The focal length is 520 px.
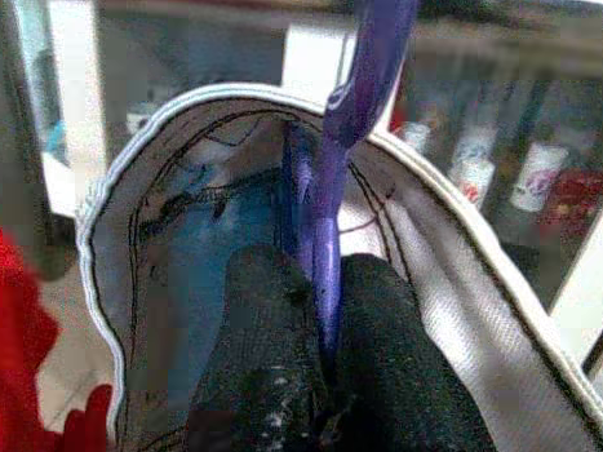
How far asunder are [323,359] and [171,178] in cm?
7.9

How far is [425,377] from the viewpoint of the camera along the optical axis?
2.55 inches

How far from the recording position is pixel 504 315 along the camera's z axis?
0.094 m

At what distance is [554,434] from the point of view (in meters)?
0.089

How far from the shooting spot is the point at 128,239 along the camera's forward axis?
0.460 ft

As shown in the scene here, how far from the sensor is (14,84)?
3.377 feet

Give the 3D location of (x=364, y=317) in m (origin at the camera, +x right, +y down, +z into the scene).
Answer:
(0.009, 0.013, 0.073)

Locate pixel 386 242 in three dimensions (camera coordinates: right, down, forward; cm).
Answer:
(1.8, 0.3, 11.4)

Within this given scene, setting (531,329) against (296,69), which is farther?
(296,69)

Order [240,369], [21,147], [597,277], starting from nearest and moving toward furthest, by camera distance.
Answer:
[240,369] < [597,277] < [21,147]

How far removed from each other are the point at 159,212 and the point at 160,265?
0.64 inches

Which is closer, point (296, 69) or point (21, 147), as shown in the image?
point (296, 69)

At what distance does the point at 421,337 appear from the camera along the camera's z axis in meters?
0.071

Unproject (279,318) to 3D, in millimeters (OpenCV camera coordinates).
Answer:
(-3, 12, 69)

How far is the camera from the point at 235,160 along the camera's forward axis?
13.6 centimetres

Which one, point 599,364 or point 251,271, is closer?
point 251,271

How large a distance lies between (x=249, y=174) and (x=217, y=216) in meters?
0.017

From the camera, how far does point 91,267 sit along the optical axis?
13.7cm

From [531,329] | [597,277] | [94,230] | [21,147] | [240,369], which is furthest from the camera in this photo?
[21,147]

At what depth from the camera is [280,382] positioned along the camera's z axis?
0.198ft

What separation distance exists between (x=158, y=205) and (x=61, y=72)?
0.622 m

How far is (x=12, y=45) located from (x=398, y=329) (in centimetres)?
117.7

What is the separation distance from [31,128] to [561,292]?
1049 millimetres
